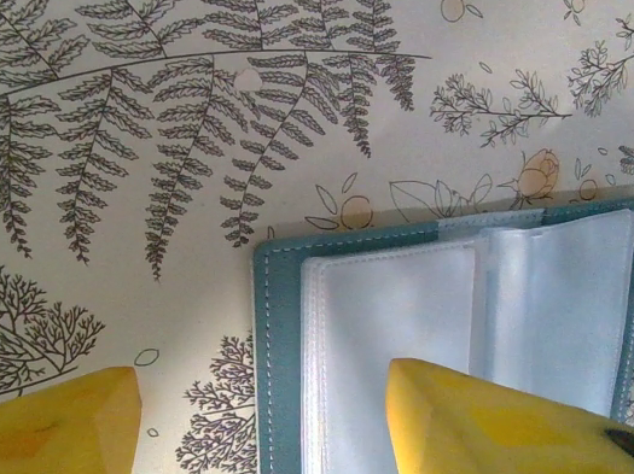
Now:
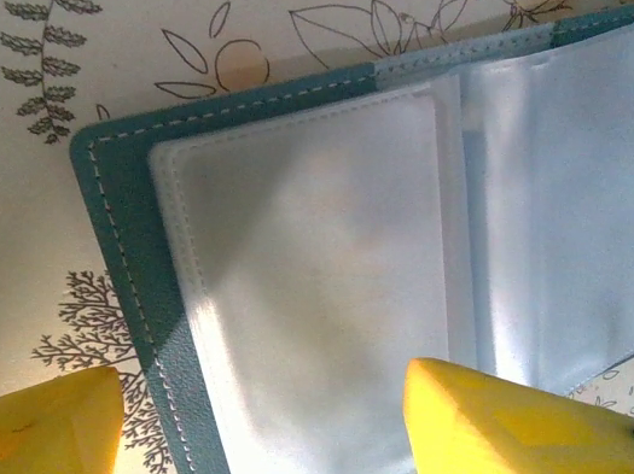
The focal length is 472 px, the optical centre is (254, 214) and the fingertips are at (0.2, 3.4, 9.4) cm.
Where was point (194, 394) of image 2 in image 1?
[289, 439]
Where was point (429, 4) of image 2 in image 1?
[469, 186]
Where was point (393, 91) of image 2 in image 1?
[452, 242]
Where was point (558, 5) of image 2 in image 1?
[544, 195]
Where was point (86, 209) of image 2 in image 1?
[253, 294]
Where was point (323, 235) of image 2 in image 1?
[398, 332]
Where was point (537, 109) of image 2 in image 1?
[533, 264]
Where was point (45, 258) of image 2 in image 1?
[212, 324]
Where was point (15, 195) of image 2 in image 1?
[205, 278]
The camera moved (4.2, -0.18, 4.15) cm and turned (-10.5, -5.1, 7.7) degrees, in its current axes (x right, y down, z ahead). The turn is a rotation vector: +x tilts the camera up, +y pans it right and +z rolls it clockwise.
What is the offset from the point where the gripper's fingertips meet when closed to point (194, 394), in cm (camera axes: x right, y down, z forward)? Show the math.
Same point in image 1: (289, 439)
Lens distortion: small
Without the rotation = (289, 439) rotated by (10.5, 5.1, -7.7) degrees = (351, 334)
Disparity in x = 351 - 194 = 157 px
Pixels from centre = 351 - 254 = 97 px
Depth = (focal length * move right - pixels from centre * move ahead) / disparity = (472 * 4.2 - 97 * 4.15) / 157 = (1982.4 - 402.55) / 157 = 1579.85 / 157 = 10.1 cm
Right of the camera = (x - centre x) * depth / focal length = (194 - 254) * 10.1 / 472 = -1.3 cm
Down from the camera = (y - centre y) * depth / focal length = (394 - 214) * 10.1 / 472 = 3.9 cm
From the fingertips = (right, down, depth) - fingertips = (-1.3, 3.9, 10.1) - (0.2, 3.4, 9.4) = (-1.5, 0.5, 0.7) cm
Between the fingers? yes
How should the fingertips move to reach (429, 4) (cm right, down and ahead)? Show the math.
Same point in image 1: (469, 186)
Lens distortion: small
Without the rotation = (469, 186) rotated by (10.5, 5.1, -7.7) degrees = (518, 60)
Disparity in x = 518 - 429 = 89 px
Pixels from centre = 518 - 254 = 264 px
Depth = (focal length * move right - pixels from centre * move ahead) / disparity = (472 * 4.2 - 264 * 4.15) / 89 = (1982.4 - 1095.6) / 89 = 886.8 / 89 = 10.0 cm
Right of the camera = (x - centre x) * depth / focal length = (429 - 254) * 10.0 / 472 = 3.7 cm
Down from the camera = (y - centre y) * depth / focal length = (4 - 214) * 10.0 / 472 = -4.4 cm
From the fingertips = (right, down, depth) - fingertips = (3.7, -4.4, 10.0) - (0.2, 3.4, 9.4) = (3.5, -7.8, 0.6) cm
Between the fingers? no
